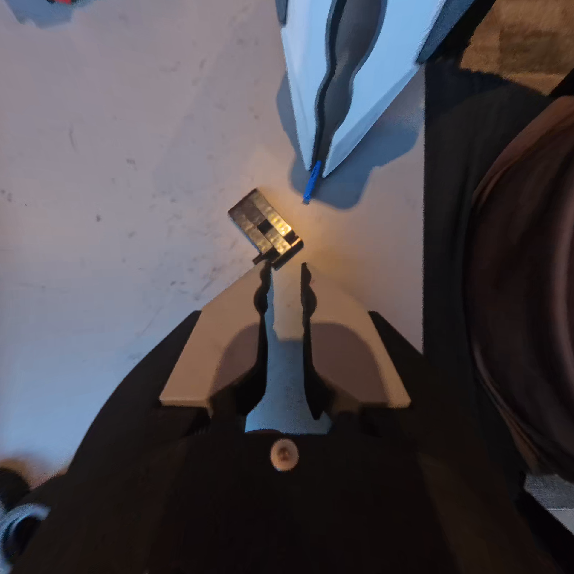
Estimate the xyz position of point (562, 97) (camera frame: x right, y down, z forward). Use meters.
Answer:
(0.278, -0.191, 0.243)

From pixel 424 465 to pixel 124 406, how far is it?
2.81 inches

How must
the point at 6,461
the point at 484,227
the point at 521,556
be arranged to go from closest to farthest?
the point at 521,556 < the point at 6,461 < the point at 484,227

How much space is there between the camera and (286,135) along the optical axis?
0.516 feet

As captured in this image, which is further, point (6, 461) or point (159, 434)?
point (6, 461)

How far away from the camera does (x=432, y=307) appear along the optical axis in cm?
23.4

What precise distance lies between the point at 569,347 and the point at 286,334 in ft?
0.641

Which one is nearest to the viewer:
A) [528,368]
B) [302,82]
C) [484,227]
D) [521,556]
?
[521,556]

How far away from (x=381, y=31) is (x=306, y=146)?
0.180 feet

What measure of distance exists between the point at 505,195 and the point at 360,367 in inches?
9.84

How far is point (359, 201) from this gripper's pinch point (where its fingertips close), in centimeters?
6.2

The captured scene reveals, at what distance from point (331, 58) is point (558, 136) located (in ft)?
0.790

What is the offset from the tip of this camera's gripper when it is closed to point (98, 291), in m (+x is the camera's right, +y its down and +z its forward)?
(-0.122, 0.018, 0.004)

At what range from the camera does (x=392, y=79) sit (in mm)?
106

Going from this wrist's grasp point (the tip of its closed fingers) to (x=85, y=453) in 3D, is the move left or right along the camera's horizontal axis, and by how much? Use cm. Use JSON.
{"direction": "left", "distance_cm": 4.4}

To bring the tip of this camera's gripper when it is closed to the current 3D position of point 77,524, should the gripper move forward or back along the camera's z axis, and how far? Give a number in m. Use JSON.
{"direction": "back", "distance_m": 0.109}

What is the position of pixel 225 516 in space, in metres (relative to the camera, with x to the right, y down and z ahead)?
(-0.011, 0.040, 0.042)

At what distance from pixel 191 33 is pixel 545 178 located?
28.4cm

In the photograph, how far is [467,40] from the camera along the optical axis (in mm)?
758

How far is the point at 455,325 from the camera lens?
0.761 ft

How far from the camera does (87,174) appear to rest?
6.23 inches

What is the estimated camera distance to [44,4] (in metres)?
0.161

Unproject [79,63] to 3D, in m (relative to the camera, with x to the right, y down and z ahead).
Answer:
(-0.138, -0.148, 0.160)

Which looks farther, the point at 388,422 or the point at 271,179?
the point at 271,179

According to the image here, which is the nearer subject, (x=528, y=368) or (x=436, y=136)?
(x=528, y=368)

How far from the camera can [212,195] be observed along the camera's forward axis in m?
0.157

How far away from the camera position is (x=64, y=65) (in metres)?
0.160
